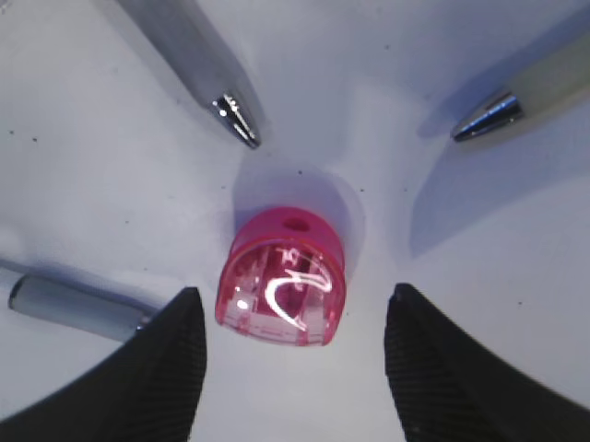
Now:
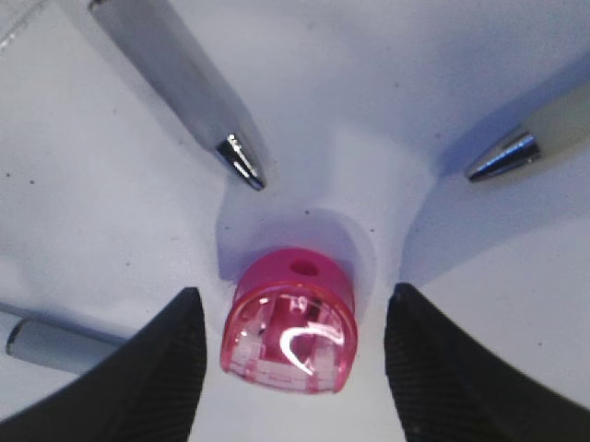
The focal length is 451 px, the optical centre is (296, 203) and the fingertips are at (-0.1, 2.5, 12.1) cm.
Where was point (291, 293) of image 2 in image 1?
[283, 247]
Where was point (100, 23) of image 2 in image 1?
out of view
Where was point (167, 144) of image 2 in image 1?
[166, 103]
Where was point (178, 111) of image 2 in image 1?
[177, 70]
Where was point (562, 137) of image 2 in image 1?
[544, 98]
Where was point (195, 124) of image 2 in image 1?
[194, 82]
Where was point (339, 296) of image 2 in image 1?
[330, 251]
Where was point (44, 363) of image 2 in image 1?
[46, 317]
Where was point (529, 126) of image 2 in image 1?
[512, 87]
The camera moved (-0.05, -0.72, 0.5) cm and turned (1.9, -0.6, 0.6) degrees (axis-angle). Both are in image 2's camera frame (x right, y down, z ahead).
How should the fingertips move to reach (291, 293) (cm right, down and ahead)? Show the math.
Same point in image 1: (283, 247)
Lens distortion: small
Without the rotation = (283, 247) rotated by (-1.9, 0.6, -0.6) degrees = (288, 262)
Shift in y = 262 - 293 = -31 px
Pixels from centre = 262 - 203 = 59 px
Depth = (focal length * move down - pixels from centre * move ahead) / shift = (451 * (-0.72) - 59 * 0.5) / (-31) = (-324.72 - 29.5) / (-31) = -354.22 / (-31) = 11.4 cm
Right of the camera = (x - centre x) * depth / focal length = (291 - 296) * 11.4 / 451 = -0.1 cm
Down from the camera = (y - centre y) * depth / focal length = (293 - 203) * 11.4 / 451 = 2.3 cm
From the fingertips = (right, down, depth) - fingertips = (-0.1, 2.3, 11.4) - (-0.1, 2.5, 12.1) = (0.0, -0.2, -0.7) cm
Between the fingers? yes
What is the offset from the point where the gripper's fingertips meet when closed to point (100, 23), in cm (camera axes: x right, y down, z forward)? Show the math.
Same point in image 1: out of view, so can't triangulate
Depth by eye ≈ 10.1 cm
Right of the camera = (x - centre x) * depth / focal length = (100 - 296) * 10.1 / 451 = -4.4 cm
Down from the camera = (y - centre y) * depth / focal length = (23 - 203) * 10.1 / 451 = -4.0 cm
From the fingertips = (right, down, depth) - fingertips = (-4.4, -4.0, 10.1) - (-0.1, 2.5, 12.1) = (-4.3, -6.5, -2.0) cm
Between the fingers? no
